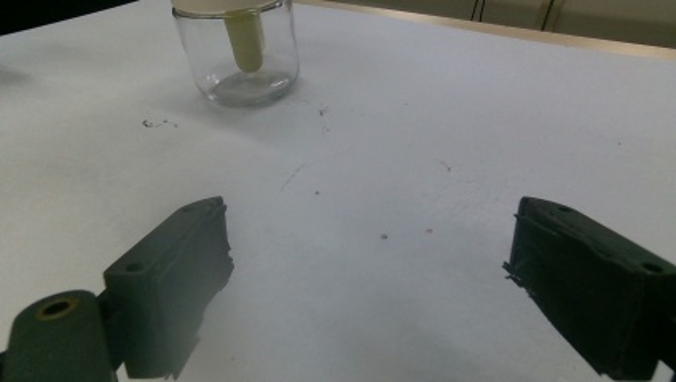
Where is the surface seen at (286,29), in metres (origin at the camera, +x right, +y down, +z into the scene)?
(-0.037, -0.116, 0.248)

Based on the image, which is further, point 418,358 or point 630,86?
point 630,86

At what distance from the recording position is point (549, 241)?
79 millimetres

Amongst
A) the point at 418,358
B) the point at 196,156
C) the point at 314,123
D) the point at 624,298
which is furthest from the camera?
the point at 314,123

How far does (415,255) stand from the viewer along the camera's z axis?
0.511 feet

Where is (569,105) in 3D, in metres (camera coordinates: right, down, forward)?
(0.165, -0.060, 0.244)

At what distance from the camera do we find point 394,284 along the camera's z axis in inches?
5.73

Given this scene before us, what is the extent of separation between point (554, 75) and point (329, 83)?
184 millimetres

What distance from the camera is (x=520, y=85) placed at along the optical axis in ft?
0.888

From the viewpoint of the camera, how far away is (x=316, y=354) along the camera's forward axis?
126 mm

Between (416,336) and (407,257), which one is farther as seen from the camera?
(407,257)

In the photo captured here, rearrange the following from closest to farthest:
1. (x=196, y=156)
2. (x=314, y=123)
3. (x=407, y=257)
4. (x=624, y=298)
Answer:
1. (x=624, y=298)
2. (x=407, y=257)
3. (x=196, y=156)
4. (x=314, y=123)

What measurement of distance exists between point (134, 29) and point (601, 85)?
501mm

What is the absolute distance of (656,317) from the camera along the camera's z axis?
2.41 inches

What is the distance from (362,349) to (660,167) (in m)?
0.193

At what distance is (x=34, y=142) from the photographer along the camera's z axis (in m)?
0.244

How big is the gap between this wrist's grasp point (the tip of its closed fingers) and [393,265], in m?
0.051

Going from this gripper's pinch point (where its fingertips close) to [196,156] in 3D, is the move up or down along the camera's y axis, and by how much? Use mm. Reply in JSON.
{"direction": "up", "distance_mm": 28}

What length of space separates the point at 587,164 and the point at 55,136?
35.2 cm

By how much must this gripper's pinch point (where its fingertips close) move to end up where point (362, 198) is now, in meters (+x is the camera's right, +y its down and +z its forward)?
(0.005, -0.002, 0.073)

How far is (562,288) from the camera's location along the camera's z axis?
77 millimetres

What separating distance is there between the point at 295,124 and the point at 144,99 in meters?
0.140

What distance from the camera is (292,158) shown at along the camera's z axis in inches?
8.45

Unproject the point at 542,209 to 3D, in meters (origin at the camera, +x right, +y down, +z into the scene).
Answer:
(0.050, 0.005, 0.084)

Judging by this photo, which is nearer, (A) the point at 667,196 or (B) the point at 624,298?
(B) the point at 624,298

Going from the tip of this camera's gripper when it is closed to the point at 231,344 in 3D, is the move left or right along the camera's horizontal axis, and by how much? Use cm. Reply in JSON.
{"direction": "left", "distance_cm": 4.9}

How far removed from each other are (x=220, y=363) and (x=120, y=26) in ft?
1.576
